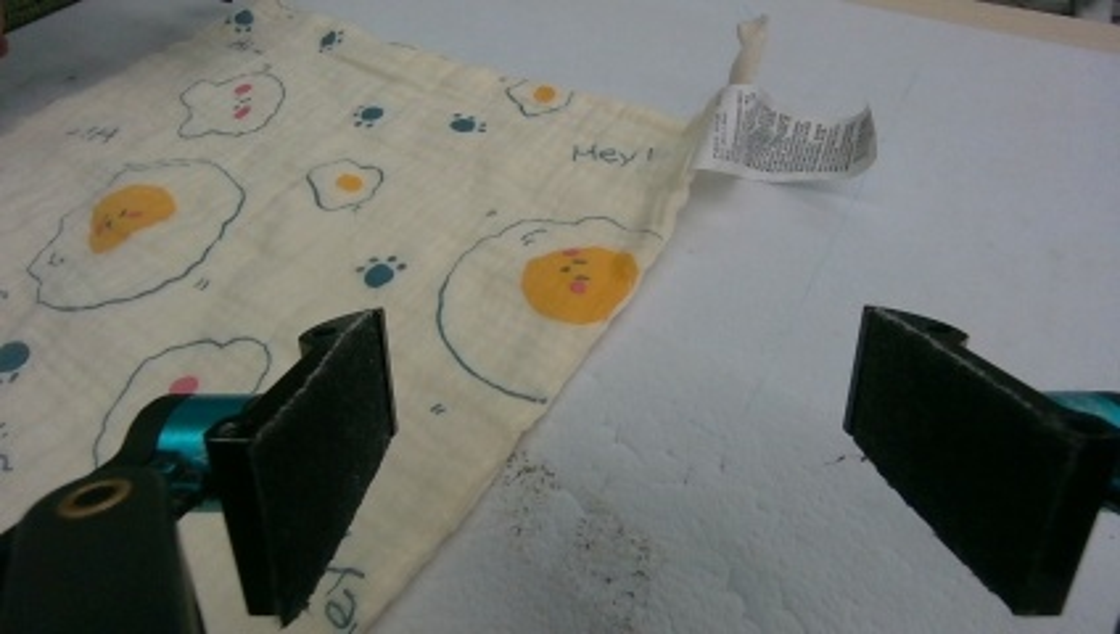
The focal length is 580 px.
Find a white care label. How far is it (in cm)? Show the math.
Position in the image: (775, 146)
Opposite edges: (711, 124), (874, 155)
Size in the image = √((874 - 711)² + (155 - 124)²) = 166 px
Physical size ≈ 6.0 cm
Distance from the camera = focal length × physical size / size in the image = 580 × 6.0 / 166 = 21.0 cm
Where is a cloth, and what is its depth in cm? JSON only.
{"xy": [310, 175], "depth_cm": 23.2}
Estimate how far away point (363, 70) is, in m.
0.28
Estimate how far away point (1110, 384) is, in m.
0.15
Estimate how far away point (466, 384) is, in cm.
16.6
